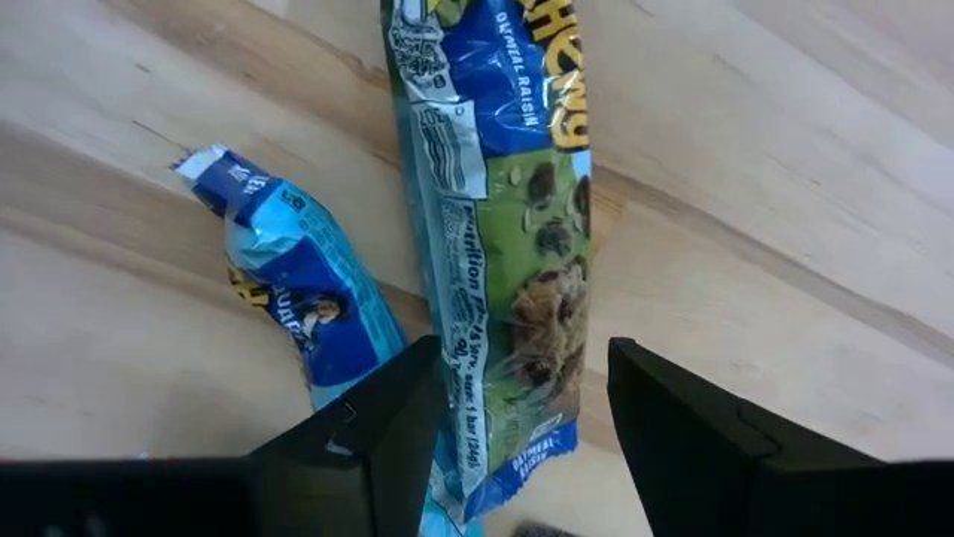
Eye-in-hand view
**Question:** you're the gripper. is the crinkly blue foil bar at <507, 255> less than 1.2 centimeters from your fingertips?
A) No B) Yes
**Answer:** A

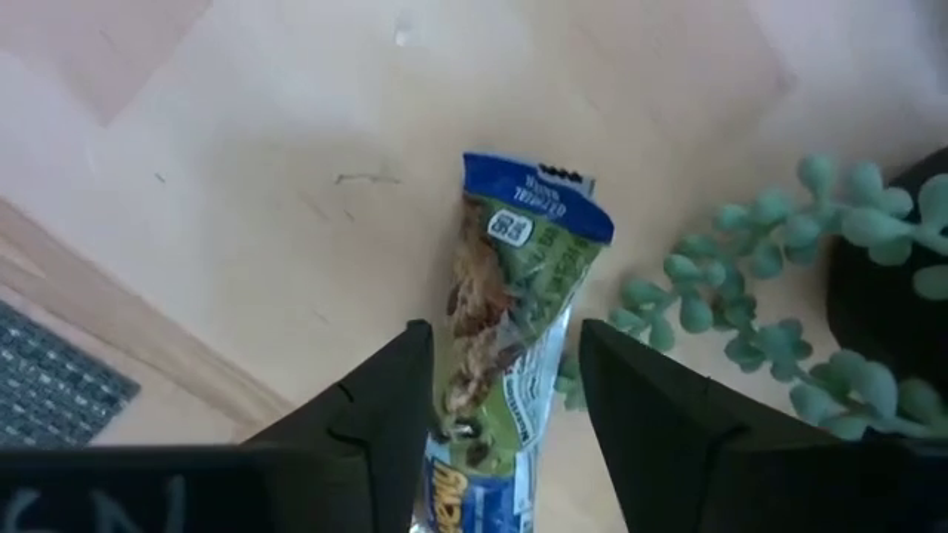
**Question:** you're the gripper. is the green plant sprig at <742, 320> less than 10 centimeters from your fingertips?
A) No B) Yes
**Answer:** B

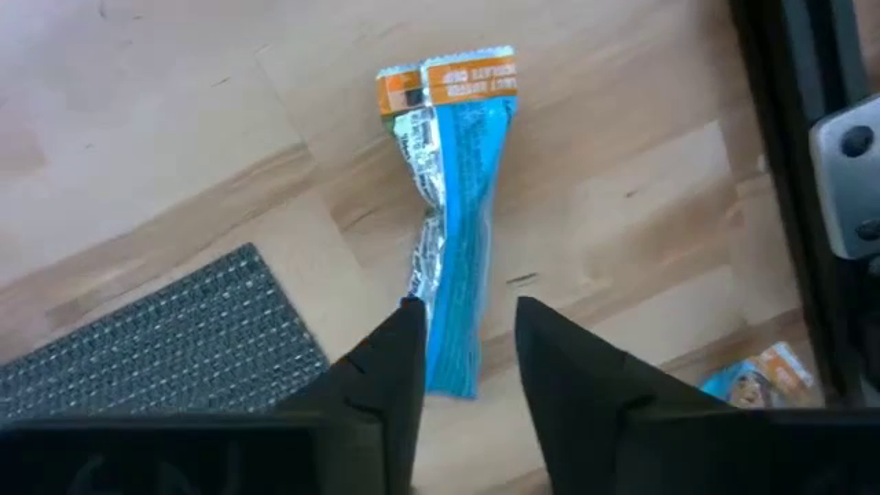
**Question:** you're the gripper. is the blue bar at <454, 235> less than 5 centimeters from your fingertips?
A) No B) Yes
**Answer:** B

